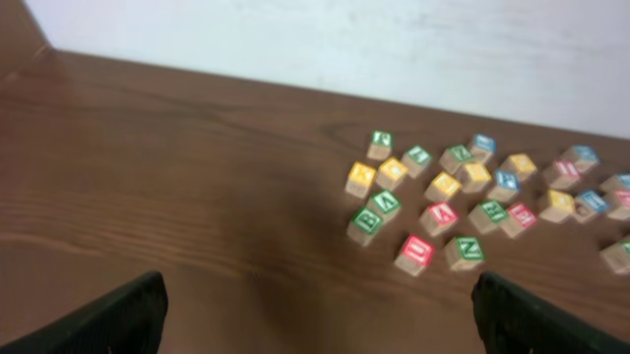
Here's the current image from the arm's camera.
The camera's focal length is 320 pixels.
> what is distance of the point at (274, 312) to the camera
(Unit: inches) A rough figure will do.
Looks like 13 in.
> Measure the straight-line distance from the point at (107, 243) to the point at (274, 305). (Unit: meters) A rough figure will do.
It's about 0.20 m.
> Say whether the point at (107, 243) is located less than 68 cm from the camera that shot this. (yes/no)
Yes
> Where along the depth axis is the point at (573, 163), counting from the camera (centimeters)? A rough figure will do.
Looks like 50 cm.
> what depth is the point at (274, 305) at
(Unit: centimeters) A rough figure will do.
It's about 34 cm away.
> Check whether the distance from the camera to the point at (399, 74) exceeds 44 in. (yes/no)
No
